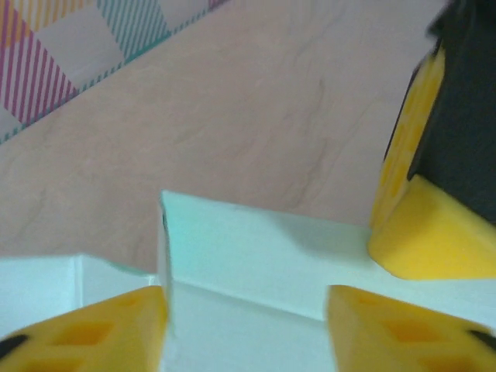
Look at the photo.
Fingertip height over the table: 16 cm.
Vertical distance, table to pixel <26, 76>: 4 cm.
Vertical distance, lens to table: 26 cm.
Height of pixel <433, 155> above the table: 20 cm.
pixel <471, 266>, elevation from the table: 18 cm.
